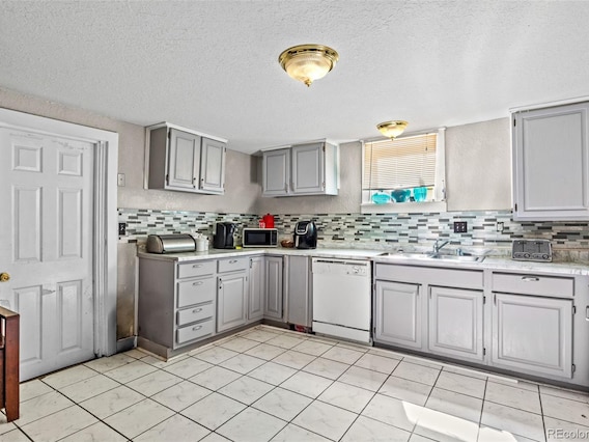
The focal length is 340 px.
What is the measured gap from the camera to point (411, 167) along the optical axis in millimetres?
3829

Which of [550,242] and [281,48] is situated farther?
[550,242]

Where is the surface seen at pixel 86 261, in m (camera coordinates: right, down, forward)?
(-1.88, 0.37, 3.04)

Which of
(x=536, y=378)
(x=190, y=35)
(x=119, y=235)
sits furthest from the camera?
(x=119, y=235)

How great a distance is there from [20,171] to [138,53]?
1.47 metres

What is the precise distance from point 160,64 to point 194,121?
1.24 metres

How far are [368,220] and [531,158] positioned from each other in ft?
5.53

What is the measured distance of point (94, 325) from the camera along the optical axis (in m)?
3.08

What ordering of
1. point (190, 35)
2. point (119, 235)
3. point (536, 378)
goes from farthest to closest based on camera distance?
point (119, 235), point (536, 378), point (190, 35)

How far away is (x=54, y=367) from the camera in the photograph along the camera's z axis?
2776mm

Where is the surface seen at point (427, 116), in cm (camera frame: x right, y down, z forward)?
(123, -97, 323)

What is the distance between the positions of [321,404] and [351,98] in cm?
225

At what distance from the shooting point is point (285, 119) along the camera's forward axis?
330 centimetres

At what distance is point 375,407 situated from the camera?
2.28 metres

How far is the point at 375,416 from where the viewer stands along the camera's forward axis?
2.17 m

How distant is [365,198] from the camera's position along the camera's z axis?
4128mm

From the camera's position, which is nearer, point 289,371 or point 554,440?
point 554,440

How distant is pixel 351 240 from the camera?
423 cm

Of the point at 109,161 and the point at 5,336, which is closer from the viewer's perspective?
the point at 5,336

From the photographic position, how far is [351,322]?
350 centimetres

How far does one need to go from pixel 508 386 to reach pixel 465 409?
60cm

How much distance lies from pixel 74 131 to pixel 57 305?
4.88ft

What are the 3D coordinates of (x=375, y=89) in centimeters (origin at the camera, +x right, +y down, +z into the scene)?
(60, -97, 256)
